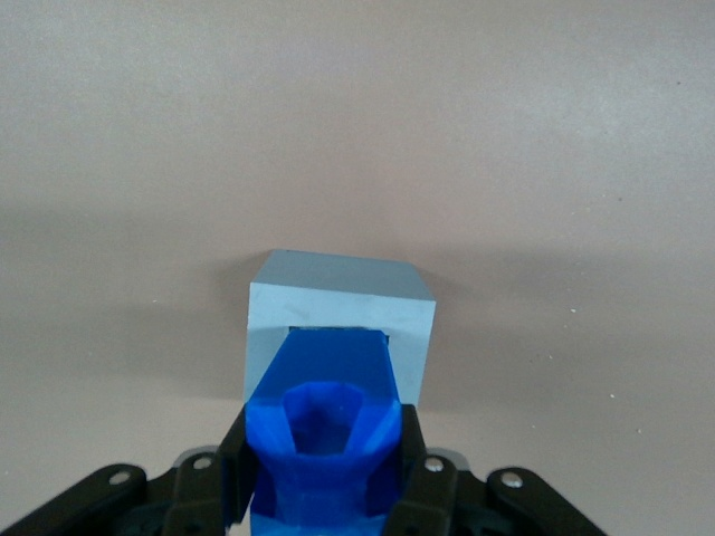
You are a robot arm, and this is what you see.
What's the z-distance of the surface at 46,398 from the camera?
From where the picture was taken, the surface at 46,398 is about 11.6 inches away.
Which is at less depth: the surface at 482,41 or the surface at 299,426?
Between the surface at 482,41 and the surface at 299,426, the lens is nearest to the surface at 299,426.
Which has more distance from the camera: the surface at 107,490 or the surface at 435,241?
In terms of distance to the camera, between the surface at 435,241 and the surface at 107,490 the larger belongs to the surface at 435,241.
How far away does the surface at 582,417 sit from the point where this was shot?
From the viewpoint of this photo, the surface at 582,417 is 12.8 inches away.
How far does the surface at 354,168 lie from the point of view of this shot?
Relative to the camera, the surface at 354,168 sits at a depth of 10.6 inches.
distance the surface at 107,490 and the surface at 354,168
The distance of the surface at 107,490 from the surface at 354,168 is about 8.4 inches.
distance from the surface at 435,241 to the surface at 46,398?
As the crow flies, the surface at 435,241 to the surface at 46,398 is 11.4 inches.
